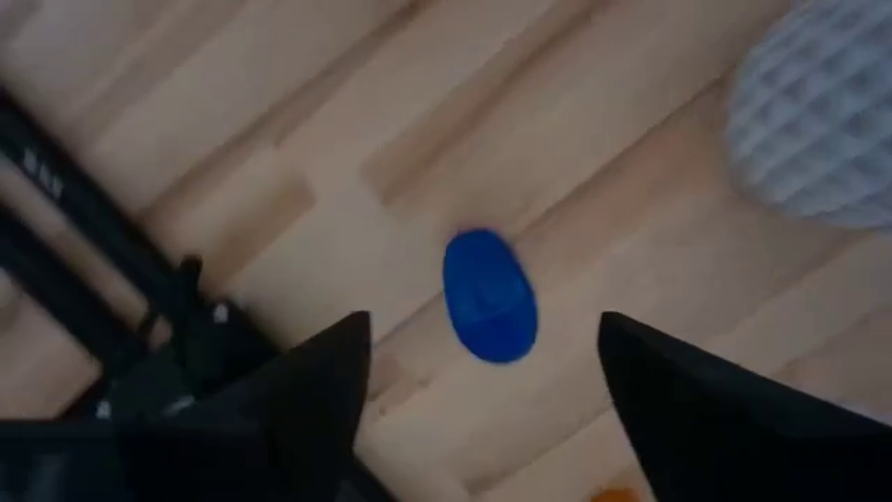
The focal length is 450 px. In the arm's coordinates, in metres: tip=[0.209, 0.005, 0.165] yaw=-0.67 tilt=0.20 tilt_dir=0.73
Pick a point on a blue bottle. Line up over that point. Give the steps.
Blue bottle: at (489, 296)
Spot straight below the gripper: (456, 243)
Error right in the image ≈ 0.011 m
Error up in the image ≈ -0.014 m
Image right, in the arm's axes = (cos(yaw), sin(yaw)) = (cos(-0.67), sin(-0.67)) = (0.784, -0.621)
Image up, in the arm's axes = (-sin(yaw), cos(yaw)) = (0.621, 0.784)
Move = error right · image right + error up · image up = 0.011 · (0.784, -0.621) + (-0.014) · (0.621, 0.784) = (0.000, -0.018) m
Goal = tip + move = (0.209, 0.005) + (0.000, -0.018) = (0.209, -0.013) m
Distance to move = √(0.000² + (-0.018)²) = 0.018 m
Lined up before the move (within 0.02 m)? 0.018 < 0.02, so yes
